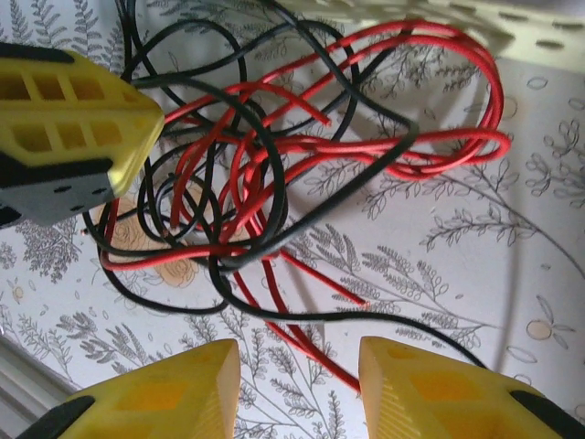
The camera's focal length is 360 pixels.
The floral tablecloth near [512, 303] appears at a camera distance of 5.6 in.
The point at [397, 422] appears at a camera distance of 2.5 in.
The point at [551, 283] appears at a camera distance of 5.5 in.
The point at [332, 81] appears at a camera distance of 6.4 in.
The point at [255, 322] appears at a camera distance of 7.2 in.
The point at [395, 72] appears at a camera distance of 6.0 in.
